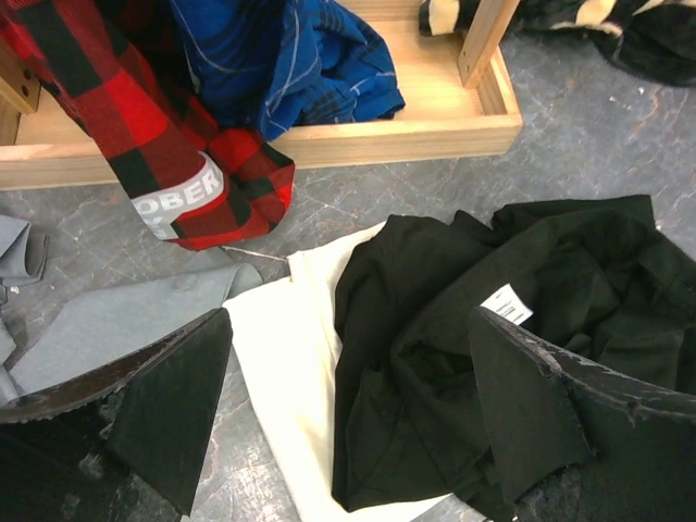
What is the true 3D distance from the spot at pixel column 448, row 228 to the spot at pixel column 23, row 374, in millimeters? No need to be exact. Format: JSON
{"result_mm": 404}
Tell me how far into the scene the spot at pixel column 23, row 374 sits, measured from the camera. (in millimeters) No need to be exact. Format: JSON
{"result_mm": 374}
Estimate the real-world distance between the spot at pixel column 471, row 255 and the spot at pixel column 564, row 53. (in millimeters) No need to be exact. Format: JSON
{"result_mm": 387}
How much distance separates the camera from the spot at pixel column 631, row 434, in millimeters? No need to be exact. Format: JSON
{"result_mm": 62}
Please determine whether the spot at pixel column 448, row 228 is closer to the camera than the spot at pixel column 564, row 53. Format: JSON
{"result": true}
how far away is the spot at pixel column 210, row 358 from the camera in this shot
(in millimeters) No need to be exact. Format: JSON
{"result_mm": 126}
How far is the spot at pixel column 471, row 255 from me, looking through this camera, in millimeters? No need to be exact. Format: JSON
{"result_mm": 375}
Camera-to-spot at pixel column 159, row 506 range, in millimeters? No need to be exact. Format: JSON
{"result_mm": 92}
